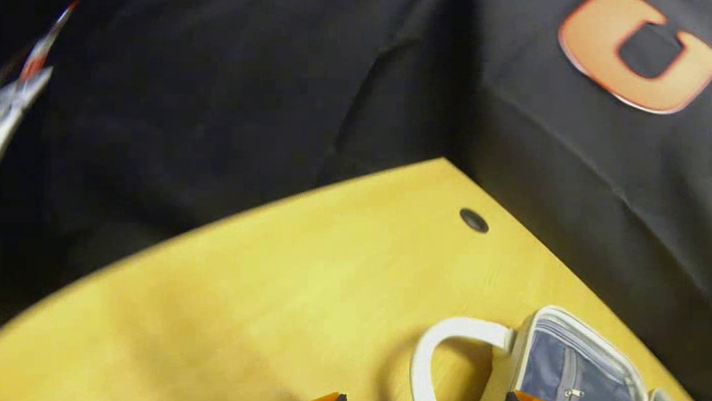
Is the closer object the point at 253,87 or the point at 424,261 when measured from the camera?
the point at 424,261

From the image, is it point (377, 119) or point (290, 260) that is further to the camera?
point (377, 119)

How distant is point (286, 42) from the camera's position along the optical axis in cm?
49.4

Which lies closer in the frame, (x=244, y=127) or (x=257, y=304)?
(x=257, y=304)

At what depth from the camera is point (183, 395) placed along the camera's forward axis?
13.3 centimetres

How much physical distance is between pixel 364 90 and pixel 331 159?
184mm

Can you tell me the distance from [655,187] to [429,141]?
44.9cm

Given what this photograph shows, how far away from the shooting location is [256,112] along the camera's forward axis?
0.568 metres

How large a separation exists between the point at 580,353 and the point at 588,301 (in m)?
0.285

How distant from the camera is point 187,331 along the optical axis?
16.9cm

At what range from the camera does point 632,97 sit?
382 millimetres

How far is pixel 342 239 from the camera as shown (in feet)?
0.976

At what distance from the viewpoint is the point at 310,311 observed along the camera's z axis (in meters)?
0.215

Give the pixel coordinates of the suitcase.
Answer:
[431,393]

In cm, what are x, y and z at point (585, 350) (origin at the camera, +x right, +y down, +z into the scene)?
(21.4, 15.5, 21.3)

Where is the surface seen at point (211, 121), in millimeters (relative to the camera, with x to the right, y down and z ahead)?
(-273, -176, 541)

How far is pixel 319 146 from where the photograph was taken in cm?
67.3

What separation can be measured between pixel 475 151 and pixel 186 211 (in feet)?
1.978
